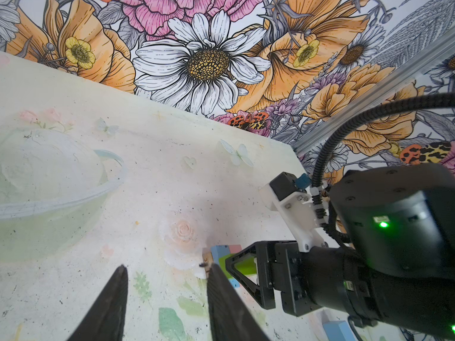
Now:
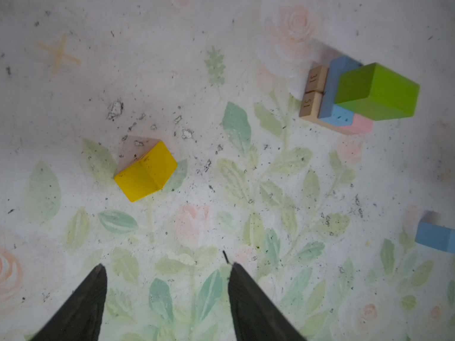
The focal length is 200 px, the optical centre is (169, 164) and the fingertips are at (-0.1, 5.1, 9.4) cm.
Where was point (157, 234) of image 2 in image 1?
out of view
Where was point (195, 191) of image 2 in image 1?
out of view
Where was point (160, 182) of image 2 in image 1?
out of view
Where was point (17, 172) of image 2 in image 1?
out of view
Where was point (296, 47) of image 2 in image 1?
[188, 245]
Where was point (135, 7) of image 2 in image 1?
[77, 272]
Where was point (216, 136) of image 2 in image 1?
out of view
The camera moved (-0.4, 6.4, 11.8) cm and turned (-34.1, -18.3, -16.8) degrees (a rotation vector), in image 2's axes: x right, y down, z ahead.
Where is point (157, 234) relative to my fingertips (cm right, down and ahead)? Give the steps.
Same point in image 1: out of view, so can't triangulate
Depth by eye ≈ 19.4 cm
Right of the camera ≈ -1.1 cm
Down from the camera ≈ 6.4 cm
From the fingertips = (right, down, depth) - fingertips = (-1.1, 6.4, 19.4) - (-0.1, 5.1, 9.4) = (-1.0, 1.3, 10.0) cm
Would closing now pinch that exact spot? no
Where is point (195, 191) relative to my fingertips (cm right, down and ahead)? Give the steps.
Same point in image 1: out of view, so can't triangulate
Depth by eye ≈ 20.0 cm
Right of the camera = (x - centre x) * depth / focal length = (195 - 169) * 20.0 / 200 = 2.6 cm
Down from the camera = (y - centre y) * depth / focal length = (191 - 164) * 20.0 / 200 = 2.7 cm
From the fingertips = (right, down, depth) - fingertips = (2.6, 2.7, 20.0) - (-0.1, 5.1, 9.4) = (2.7, -2.4, 10.6) cm
Would closing now pinch that exact spot? no
